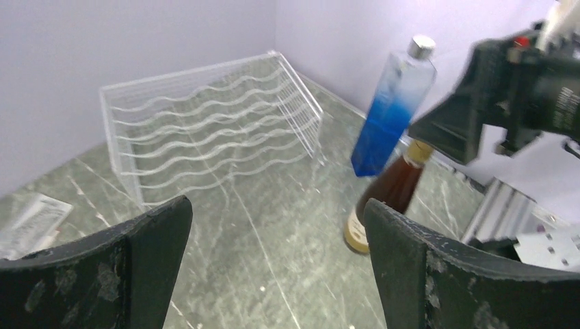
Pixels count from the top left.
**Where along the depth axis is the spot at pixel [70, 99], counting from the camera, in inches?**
22.0 inches

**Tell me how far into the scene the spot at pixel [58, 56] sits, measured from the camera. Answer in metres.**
0.504 metres

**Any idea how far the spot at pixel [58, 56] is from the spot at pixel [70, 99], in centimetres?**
8.5 centimetres

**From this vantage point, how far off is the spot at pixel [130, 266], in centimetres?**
9.2 centimetres

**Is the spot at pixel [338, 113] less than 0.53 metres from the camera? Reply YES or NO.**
NO

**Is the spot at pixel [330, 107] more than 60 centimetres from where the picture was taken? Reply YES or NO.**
YES

